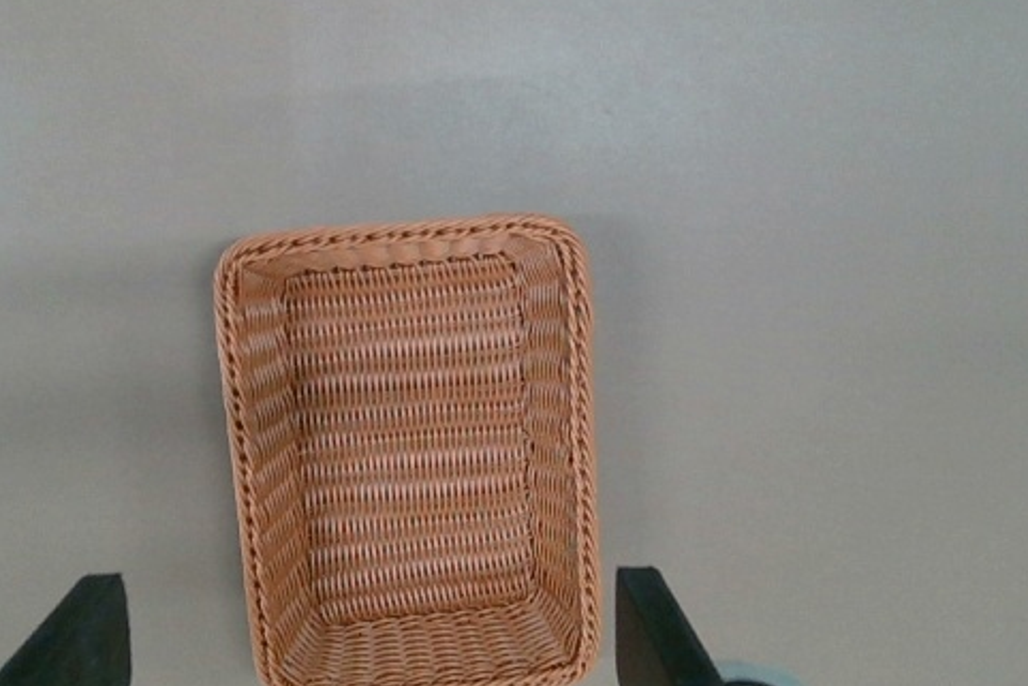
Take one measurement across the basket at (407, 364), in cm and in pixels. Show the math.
Real size: about 24.1 cm
Edges: (236, 475), (592, 449)
Size in the image = sqrt((592 - 236)^2 + (475 - 449)^2) = 357 px
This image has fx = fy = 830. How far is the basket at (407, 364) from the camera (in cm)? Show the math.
Distance from the camera = focal length * real size / size in the image = 830 * 24.1 / 357 = 56.0 cm
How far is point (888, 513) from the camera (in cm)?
63.4
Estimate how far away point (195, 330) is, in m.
0.60
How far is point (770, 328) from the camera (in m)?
0.61
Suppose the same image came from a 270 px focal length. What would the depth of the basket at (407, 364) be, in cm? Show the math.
Distance from the camera = focal length * real size / size in the image = 270 * 24.1 / 357 = 18.2 cm
